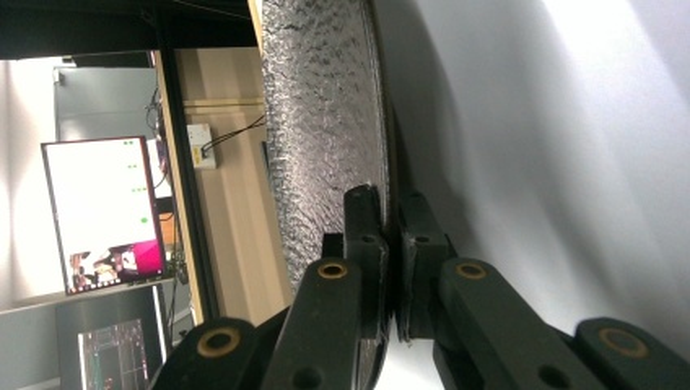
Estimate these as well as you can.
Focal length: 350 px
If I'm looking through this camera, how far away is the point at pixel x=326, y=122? Roughly 18.0 cm.
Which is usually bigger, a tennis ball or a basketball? A basketball.
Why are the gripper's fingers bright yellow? They aren't; they're black.
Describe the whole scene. The view is turned on its side, with a black two-fingered gripper closed around the edge of something in the foreground. A shiny, crinkled silver surface is on one side of it and a smooth, pale grey surface is on the other. In the background are lit screens, some cables and a tan panel.
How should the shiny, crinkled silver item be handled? Grip its edge gently and avoid scraping the surface.
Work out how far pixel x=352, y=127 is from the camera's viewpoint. It's 15.2 cm away.
